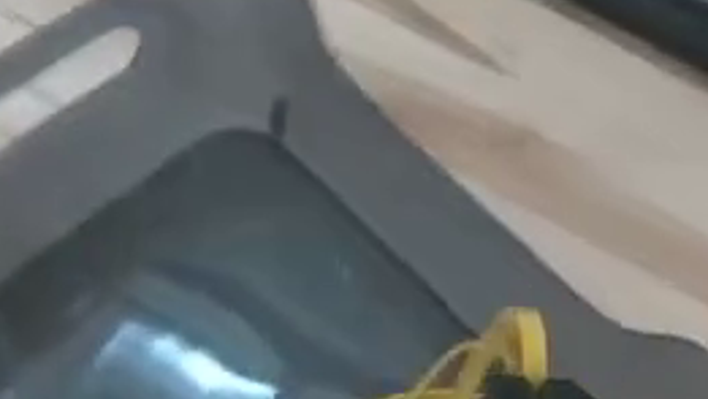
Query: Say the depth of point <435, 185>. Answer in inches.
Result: About 12.3 in from the camera.
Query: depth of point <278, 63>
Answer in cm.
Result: Approximately 29.5 cm.
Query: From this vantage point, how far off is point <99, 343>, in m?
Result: 0.278 m or so.
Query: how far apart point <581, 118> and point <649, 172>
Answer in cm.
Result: Approximately 3.3 cm.
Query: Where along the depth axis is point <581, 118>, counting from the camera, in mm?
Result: Around 334 mm.
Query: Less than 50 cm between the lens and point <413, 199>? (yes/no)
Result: Yes.
